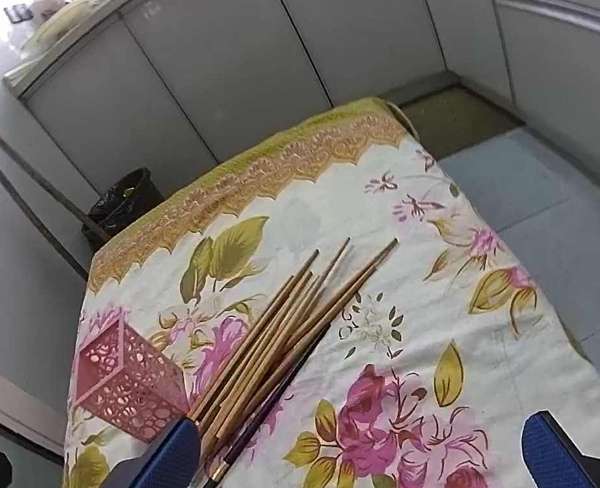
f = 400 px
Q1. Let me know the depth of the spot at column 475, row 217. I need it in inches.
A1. 14.5 in

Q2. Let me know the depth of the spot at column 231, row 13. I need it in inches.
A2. 38.4 in

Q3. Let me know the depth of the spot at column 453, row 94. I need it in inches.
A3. 47.2 in

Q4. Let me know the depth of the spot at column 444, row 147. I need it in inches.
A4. 39.6 in

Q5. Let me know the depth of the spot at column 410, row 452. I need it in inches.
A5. 9.5 in

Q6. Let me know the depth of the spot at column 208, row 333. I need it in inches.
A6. 17.0 in

